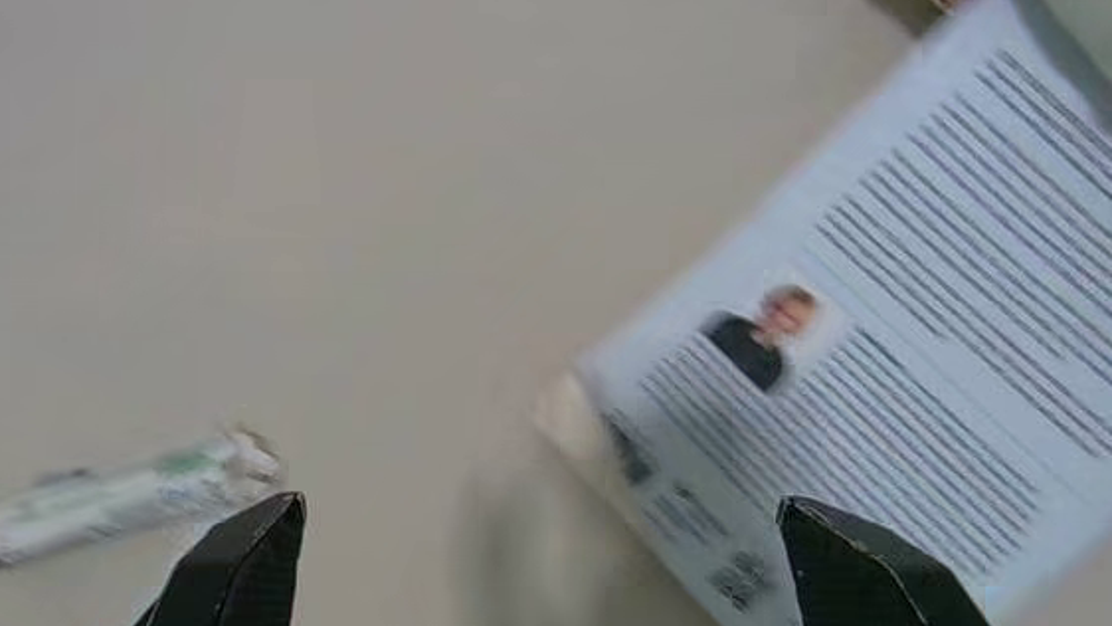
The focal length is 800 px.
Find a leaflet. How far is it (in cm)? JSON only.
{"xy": [873, 409], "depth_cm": 25.0}
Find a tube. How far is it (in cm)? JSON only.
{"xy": [115, 502], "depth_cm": 31.2}
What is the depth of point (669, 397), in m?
0.263
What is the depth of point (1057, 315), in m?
0.243
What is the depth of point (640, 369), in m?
0.267
